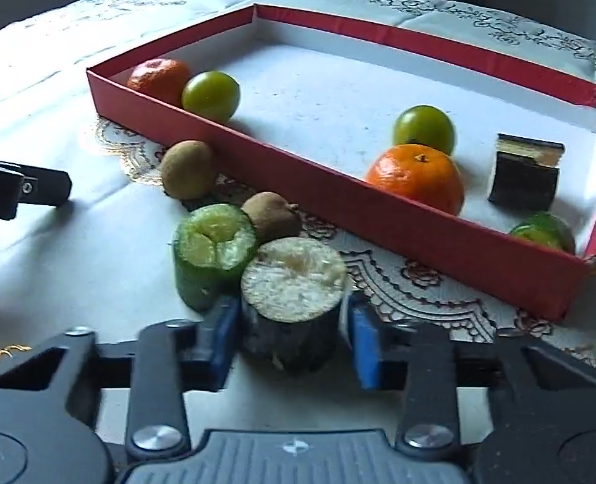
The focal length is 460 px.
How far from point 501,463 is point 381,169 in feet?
0.500

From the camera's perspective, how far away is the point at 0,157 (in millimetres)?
258

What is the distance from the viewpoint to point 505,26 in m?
0.465

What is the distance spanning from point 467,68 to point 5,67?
0.441m

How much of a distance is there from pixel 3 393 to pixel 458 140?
0.864 feet

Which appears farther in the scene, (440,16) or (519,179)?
(440,16)

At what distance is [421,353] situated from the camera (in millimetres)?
86

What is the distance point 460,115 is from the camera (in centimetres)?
28.7

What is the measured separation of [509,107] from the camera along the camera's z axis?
294 millimetres

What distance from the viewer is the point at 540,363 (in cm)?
8.0

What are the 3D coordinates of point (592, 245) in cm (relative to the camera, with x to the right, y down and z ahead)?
(11.3, 0.4, 15.2)

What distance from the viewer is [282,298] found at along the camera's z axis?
146 mm

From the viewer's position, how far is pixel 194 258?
0.527 feet

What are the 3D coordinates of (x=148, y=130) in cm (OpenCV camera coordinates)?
(-9.0, -6.6, 26.1)

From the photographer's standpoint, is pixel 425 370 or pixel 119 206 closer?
pixel 425 370

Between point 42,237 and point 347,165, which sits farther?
point 347,165

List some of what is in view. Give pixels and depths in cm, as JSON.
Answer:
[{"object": "dark eggplant chunk", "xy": [292, 311], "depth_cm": 14.2}]

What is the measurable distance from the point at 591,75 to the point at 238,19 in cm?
34.4
